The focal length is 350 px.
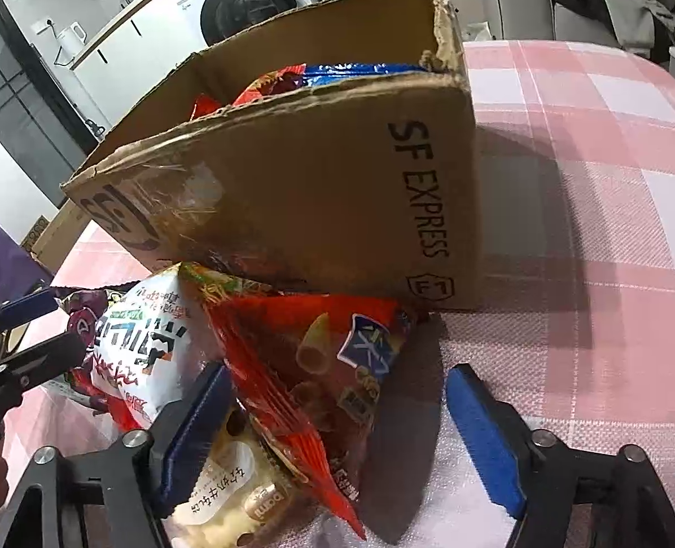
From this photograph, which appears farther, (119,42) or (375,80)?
(119,42)

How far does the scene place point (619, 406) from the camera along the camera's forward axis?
0.107m

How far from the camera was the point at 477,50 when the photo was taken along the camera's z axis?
358mm

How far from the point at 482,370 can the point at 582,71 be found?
1.204 feet

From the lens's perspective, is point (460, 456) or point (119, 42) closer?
point (460, 456)

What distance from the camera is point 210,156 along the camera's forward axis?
112mm

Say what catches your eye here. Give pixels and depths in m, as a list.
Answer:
- red snack bag (321,376): 0.122 m
- open cardboard box (321,196): 0.118 m

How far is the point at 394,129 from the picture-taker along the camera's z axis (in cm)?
8.7

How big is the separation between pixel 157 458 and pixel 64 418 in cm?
23.3

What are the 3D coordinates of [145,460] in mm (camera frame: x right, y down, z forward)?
(-47, 45, 66)

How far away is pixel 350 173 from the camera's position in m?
0.106

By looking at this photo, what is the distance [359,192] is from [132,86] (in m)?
3.136

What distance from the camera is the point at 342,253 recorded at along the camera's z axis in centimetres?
14.3

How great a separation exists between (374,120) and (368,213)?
3.9cm

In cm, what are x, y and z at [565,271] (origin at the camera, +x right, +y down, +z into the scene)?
(12.2, -0.2, 15.7)

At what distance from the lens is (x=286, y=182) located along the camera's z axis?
0.115 meters

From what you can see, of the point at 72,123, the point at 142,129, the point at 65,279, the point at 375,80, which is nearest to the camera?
the point at 375,80

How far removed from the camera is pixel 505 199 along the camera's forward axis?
0.199 m
